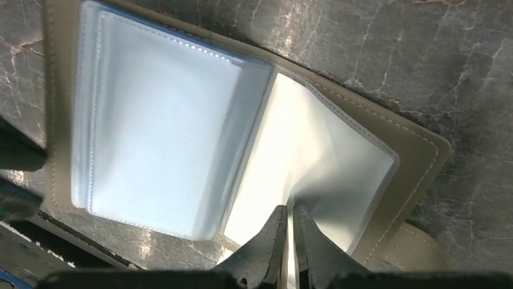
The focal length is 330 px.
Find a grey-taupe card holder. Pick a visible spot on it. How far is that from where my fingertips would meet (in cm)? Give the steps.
Where the fingertips would meet: pixel (291, 212), depth ≈ 14.9 cm
Grey-taupe card holder: pixel (201, 134), depth ≈ 14.0 cm
Forward = object depth - fingertip depth = 14.0 - 14.9 = -0.9 cm
Right of the fingertips ≈ -3.8 cm
Down from the fingertips ≈ -3.4 cm
Straight-line distance = sqrt(forward^2 + right^2 + down^2) = sqrt((-0.9)^2 + (-3.8)^2 + (-3.4)^2) = 5.2 cm
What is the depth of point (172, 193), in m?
0.155
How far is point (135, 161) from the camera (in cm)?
14.7
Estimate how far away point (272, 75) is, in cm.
13.3
